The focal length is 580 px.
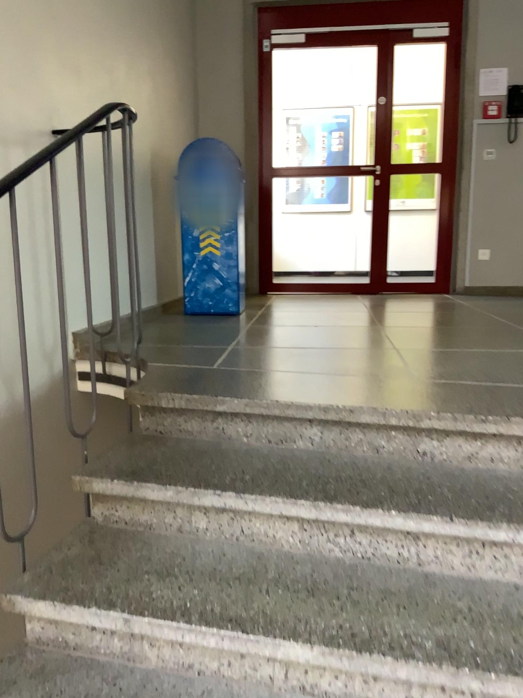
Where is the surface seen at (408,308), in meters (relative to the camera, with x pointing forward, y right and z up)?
(3.74, 0.95, 0.21)

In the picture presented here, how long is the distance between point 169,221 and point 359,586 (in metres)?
2.89

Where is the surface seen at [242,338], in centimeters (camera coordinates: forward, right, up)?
(279, -9, 2)

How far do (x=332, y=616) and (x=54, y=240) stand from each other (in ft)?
3.74

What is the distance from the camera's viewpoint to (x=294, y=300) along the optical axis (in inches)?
169

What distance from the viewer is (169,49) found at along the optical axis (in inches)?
161

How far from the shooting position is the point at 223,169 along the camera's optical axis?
11.8 feet

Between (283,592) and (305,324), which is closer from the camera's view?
(283,592)

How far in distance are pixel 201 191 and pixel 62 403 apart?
6.33 feet

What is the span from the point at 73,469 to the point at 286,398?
1.19m

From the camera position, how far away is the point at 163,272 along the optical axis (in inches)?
148

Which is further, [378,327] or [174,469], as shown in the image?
[378,327]

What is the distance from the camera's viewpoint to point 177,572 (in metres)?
1.42

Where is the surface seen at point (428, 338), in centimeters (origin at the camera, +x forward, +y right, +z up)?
(268, 77, 1)

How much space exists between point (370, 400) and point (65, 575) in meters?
0.95

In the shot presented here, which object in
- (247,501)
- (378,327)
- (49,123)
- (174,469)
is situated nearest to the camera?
(247,501)

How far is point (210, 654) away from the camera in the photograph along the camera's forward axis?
1.29m

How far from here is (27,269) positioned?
1.50 metres

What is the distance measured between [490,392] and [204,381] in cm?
92

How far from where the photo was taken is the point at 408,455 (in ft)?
5.43

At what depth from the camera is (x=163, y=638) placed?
50.7 inches

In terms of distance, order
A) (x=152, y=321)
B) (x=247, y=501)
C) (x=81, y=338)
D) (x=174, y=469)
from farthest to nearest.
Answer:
(x=152, y=321) > (x=81, y=338) > (x=174, y=469) > (x=247, y=501)

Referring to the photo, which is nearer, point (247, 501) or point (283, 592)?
point (283, 592)
